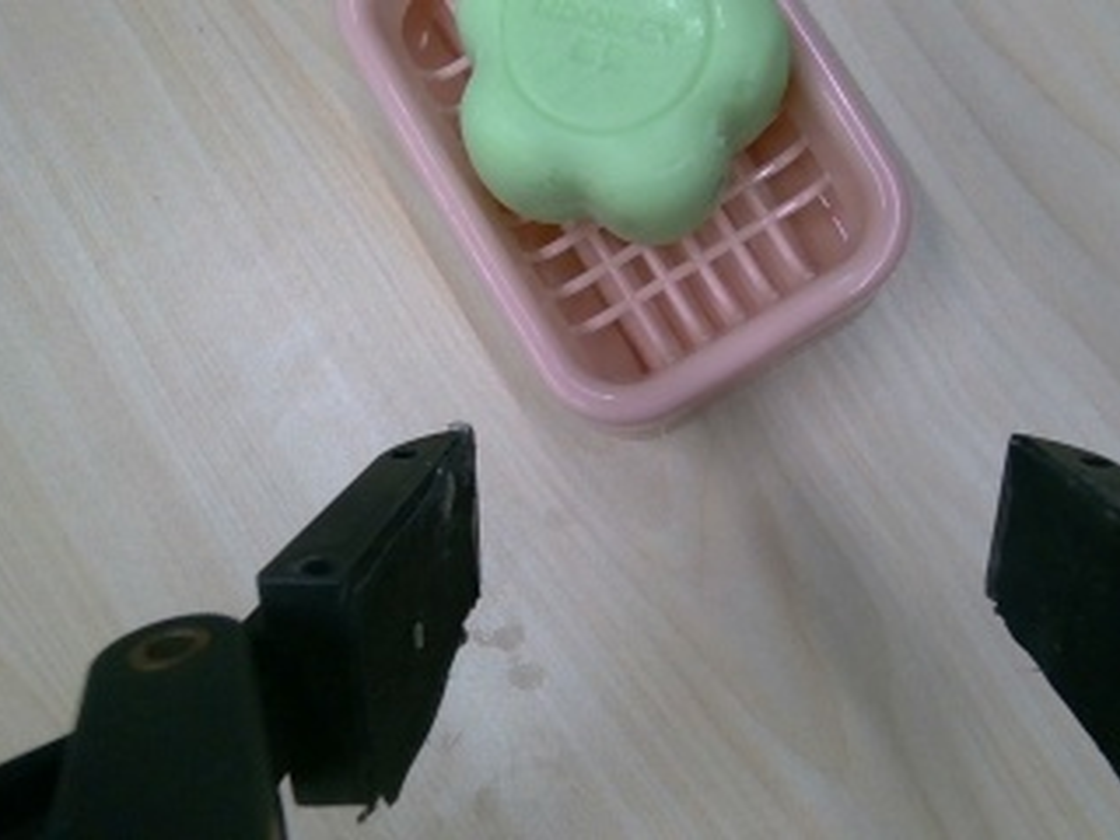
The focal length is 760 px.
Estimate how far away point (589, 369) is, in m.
0.157
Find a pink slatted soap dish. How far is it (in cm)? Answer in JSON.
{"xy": [743, 334], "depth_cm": 15.3}
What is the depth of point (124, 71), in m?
0.197
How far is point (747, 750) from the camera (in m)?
0.182
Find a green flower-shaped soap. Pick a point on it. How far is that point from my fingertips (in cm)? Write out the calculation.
Where the fingertips would meet: at (720, 463), depth ≈ 11.2 cm
Green flower-shaped soap: at (621, 103), depth ≈ 13.5 cm
Ahead = object depth - fingertip depth = 13.5 - 11.2 = 2.3 cm
Right of the fingertips ≈ -1.6 cm
Down from the fingertips ≈ -6.3 cm
Total distance = √(ahead² + right² + down²) = √(2.3² + (-1.6)² + (-6.3)²) = 6.9 cm
